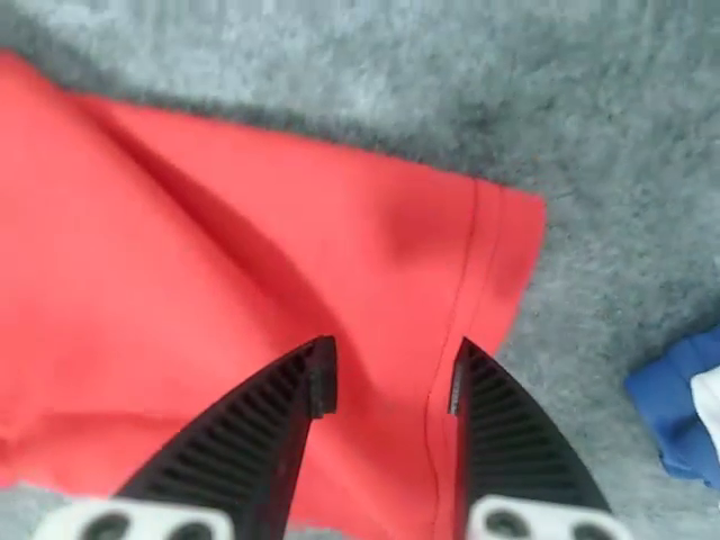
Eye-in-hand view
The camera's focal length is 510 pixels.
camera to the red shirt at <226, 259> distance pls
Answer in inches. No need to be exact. 6 inches
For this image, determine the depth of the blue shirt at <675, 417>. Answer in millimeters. 161 millimeters
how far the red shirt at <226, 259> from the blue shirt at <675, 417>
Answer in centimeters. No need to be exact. 15 centimeters
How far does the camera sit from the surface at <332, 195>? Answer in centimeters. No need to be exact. 15 centimeters
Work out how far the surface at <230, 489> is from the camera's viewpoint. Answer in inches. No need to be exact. 3 inches
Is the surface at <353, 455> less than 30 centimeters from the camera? yes
